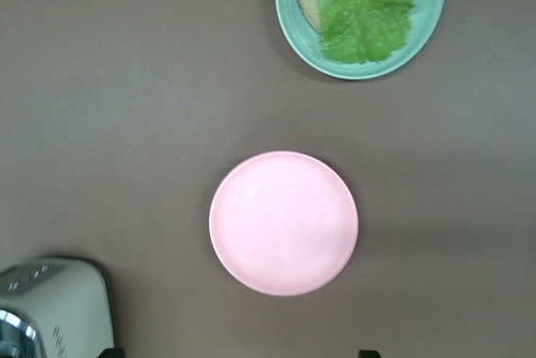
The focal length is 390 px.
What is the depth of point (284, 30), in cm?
47.9
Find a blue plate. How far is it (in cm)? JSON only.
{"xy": [302, 37], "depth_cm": 48.6}
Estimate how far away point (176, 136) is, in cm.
53.3
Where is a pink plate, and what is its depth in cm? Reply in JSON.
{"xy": [284, 215], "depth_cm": 54.6}
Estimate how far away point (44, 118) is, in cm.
53.6
